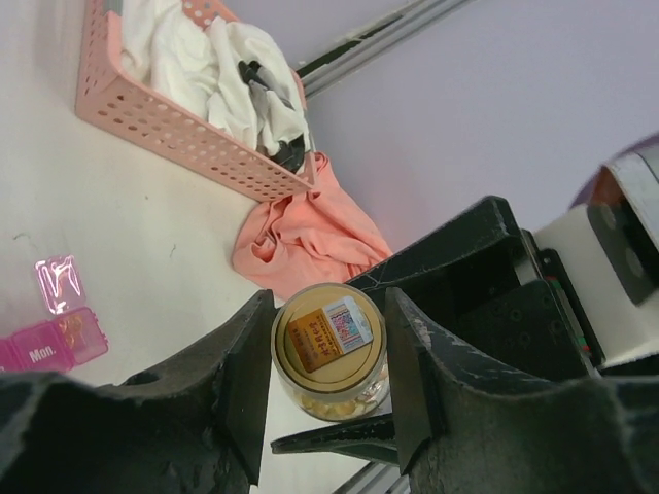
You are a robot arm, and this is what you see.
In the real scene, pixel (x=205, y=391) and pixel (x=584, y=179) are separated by 0.686 metres, point to point.
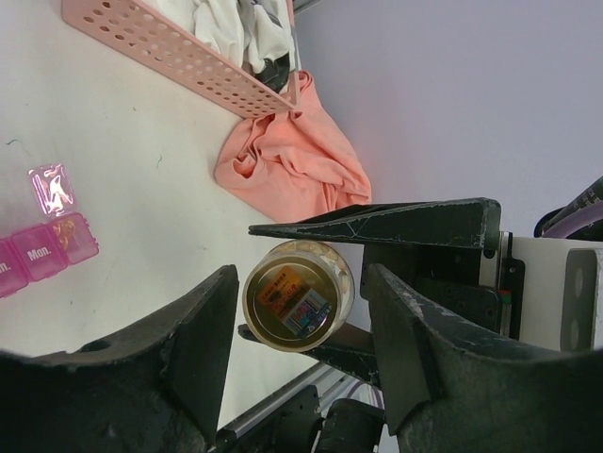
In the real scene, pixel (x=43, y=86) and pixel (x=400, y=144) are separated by 0.559 metres, point to point.
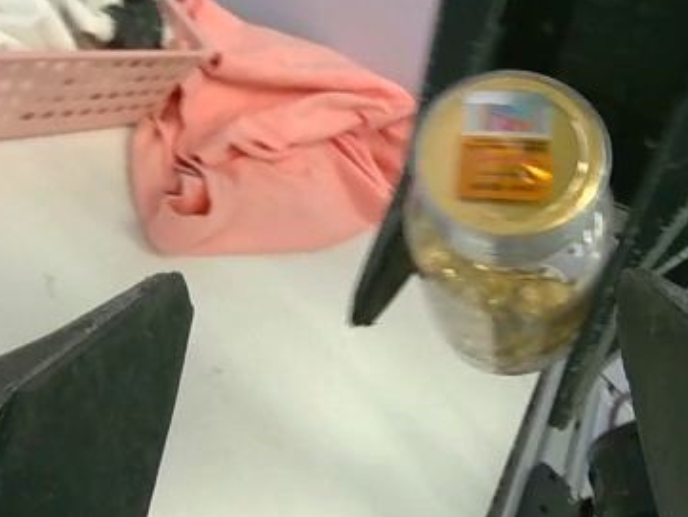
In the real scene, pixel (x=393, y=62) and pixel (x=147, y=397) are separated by 0.675 metres, point to point.
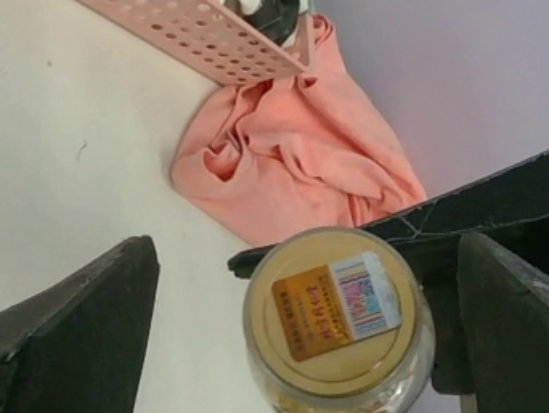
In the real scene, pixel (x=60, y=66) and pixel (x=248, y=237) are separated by 0.210 metres, point to point.
